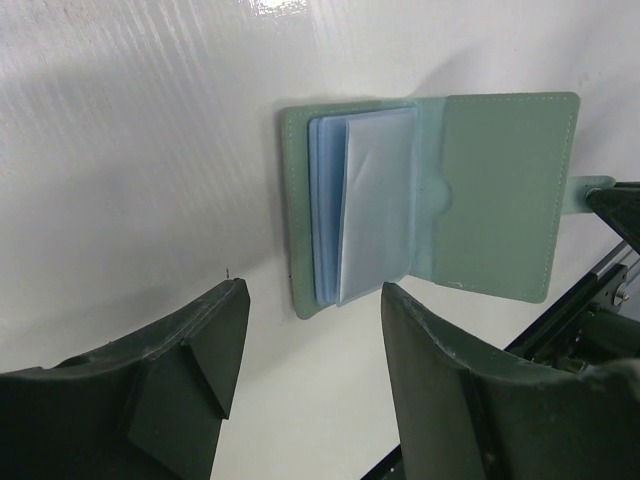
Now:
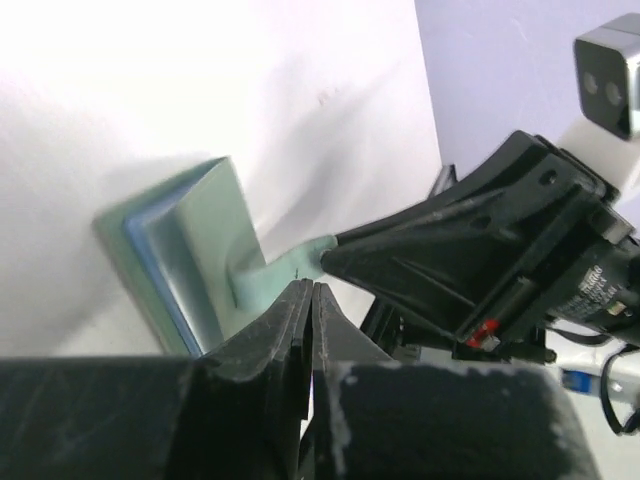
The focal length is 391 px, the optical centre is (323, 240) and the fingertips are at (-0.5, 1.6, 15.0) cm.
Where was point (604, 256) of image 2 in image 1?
out of view
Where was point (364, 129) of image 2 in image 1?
[622, 122]
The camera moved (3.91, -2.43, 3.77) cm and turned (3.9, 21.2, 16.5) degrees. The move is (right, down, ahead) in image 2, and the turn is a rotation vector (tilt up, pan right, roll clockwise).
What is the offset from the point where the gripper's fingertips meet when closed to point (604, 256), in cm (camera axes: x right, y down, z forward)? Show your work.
Match in image 1: out of view, so can't triangulate
Estimated depth ≈ 16.6 cm
Right of the camera ≈ 12.1 cm
Down from the camera ≈ 0.7 cm
Offset = (right, down, depth) - fingertips = (12.1, 0.7, 16.6) - (-0.5, 1.6, 15.0) = (12.6, -0.9, 1.6) cm
Between the fingers? no
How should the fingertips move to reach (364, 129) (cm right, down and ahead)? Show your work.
Match in image 1: (622, 122)
Lens distortion: too large to triangulate
Estimated depth ≈ 38.2 cm
Right of the camera = (x - centre x) · depth / focal length = (364 - 323) · 38.2 / 391 = 4.0 cm
Down from the camera = (y - centre y) · depth / focal length = (129 - 240) · 38.2 / 391 = -10.8 cm
Offset = (right, down, depth) - fingertips = (4.0, -10.8, 38.2) - (-0.5, 1.6, 15.0) = (4.5, -12.4, 23.2) cm
Between the fingers? no
